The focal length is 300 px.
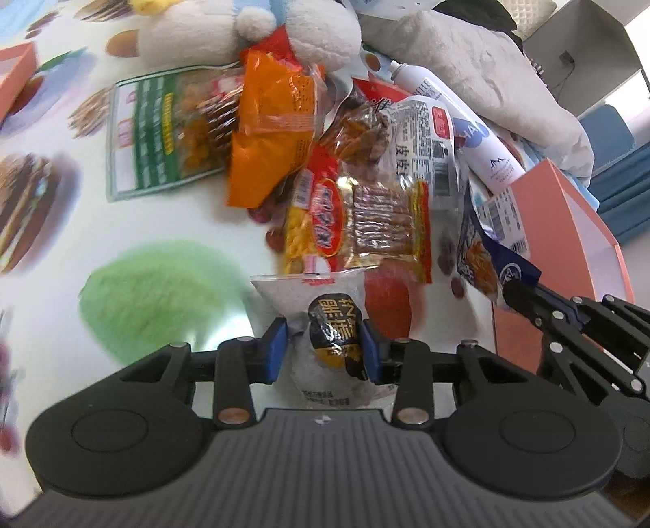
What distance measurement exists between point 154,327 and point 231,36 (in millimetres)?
205

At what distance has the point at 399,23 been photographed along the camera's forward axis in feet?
1.110

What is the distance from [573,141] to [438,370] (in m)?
0.794

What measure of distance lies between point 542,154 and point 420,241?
1.899 feet

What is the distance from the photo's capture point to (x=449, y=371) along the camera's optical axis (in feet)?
0.300

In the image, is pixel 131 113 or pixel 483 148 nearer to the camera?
pixel 131 113

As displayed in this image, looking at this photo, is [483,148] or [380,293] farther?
[483,148]

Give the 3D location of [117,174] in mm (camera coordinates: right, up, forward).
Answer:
(-144, 56, 170)

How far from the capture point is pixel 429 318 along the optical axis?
24.3cm

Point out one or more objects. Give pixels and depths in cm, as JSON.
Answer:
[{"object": "green-edged packet", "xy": [159, 130], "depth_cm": 17.6}, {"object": "orange packet", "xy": [272, 134], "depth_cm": 16.6}, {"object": "white printed packet", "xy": [423, 138], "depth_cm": 25.5}]

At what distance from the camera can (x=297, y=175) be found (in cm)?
21.1

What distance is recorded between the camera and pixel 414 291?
0.804 feet

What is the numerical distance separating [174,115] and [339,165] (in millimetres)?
128

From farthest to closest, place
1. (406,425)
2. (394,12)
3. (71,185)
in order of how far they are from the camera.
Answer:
(394,12), (71,185), (406,425)

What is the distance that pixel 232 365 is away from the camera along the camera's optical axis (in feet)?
0.269

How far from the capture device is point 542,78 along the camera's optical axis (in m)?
1.427

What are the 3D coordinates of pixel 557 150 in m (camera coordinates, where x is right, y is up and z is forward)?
(0.554, 0.249, 0.533)

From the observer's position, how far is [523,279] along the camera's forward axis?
0.546 feet
